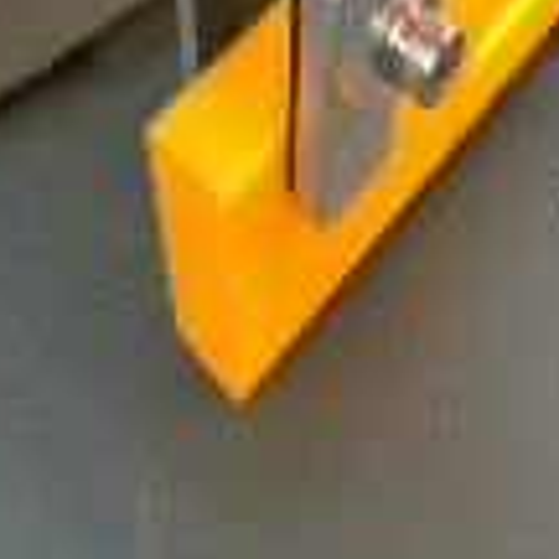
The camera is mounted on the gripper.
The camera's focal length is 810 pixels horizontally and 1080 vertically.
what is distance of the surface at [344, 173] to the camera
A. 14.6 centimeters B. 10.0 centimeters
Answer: A. 14.6 centimeters
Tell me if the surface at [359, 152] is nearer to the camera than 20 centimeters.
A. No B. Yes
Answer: B. Yes
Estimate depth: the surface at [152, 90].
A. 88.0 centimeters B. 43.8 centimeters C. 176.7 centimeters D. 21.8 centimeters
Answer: D. 21.8 centimeters
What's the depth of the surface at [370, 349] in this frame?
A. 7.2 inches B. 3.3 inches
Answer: A. 7.2 inches
